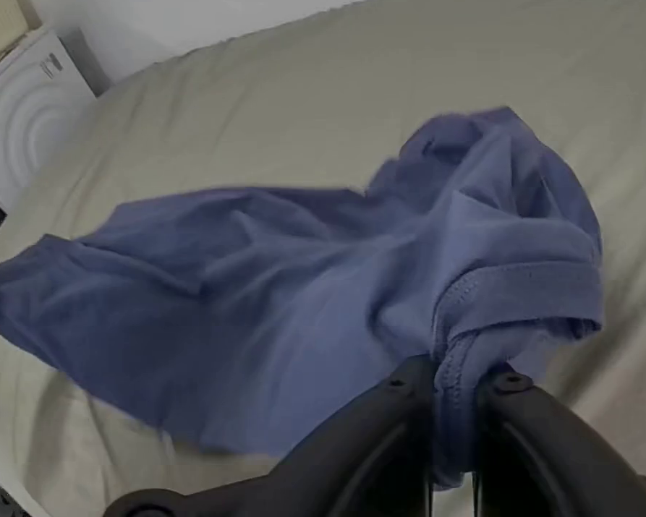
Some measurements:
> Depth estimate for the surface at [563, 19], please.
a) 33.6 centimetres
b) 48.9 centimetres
b
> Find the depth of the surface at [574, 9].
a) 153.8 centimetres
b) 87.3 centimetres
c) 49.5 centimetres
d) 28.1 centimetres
c
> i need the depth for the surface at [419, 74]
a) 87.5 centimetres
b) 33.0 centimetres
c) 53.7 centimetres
c
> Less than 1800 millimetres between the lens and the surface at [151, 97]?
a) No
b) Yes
b
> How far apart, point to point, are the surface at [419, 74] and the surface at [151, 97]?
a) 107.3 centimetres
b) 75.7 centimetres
b
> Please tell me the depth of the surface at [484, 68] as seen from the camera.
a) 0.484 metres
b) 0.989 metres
a
